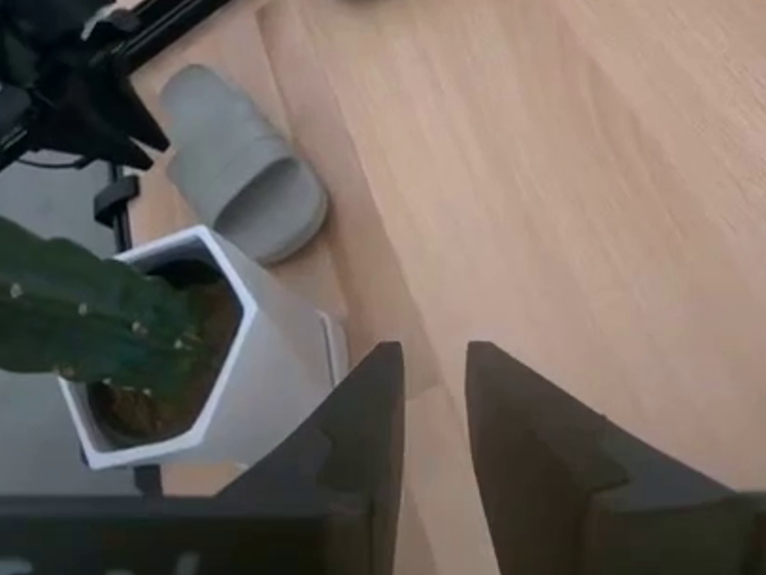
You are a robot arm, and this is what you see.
Q: Along the approach direction, how far must the gripper still advance to reach the white hexagonal pot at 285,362? Measure in centimetres. Roughly is fine. Tell me briefly.
A: 21 centimetres forward.
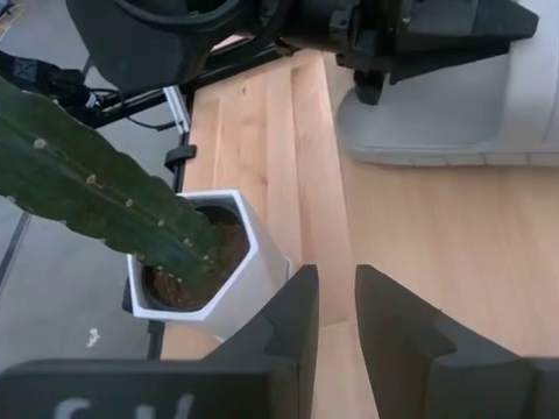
Q: Along the approach direction, how far must the gripper still advance to reach the white hexagonal pot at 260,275? Measure in centimetres. Roughly is fine. Tell me briefly.
A: 20 centimetres forward.
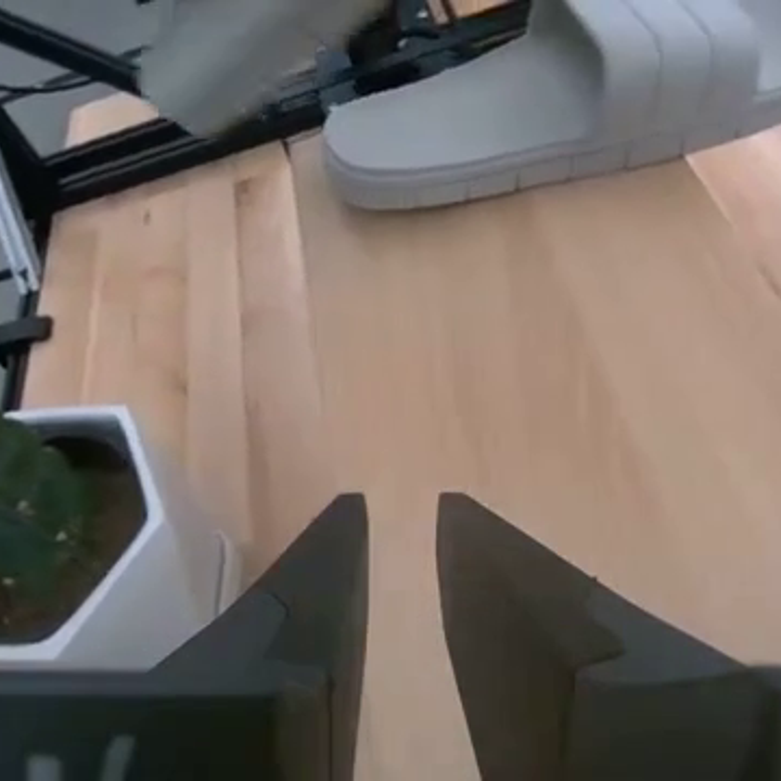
Q: Along the approach direction, how far must the gripper still advance to reach the white hexagonal pot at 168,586? Measure in centimetres. Roughly is fine. Tell me briefly.
A: 19 centimetres forward.
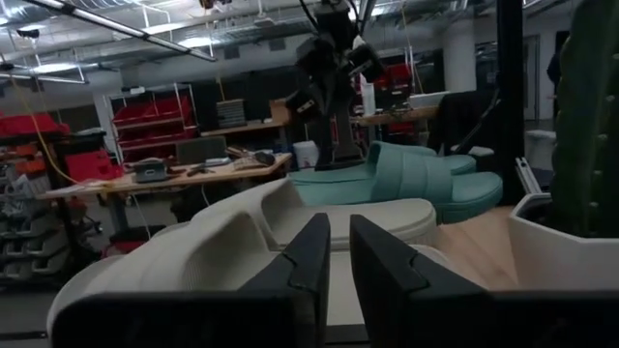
Q: Along the approach direction, how far must the gripper still advance to reach the teal slide at 413,175? Measure in centimetres. Roughly is fine. Tell me briefly.
A: 21 centimetres forward.
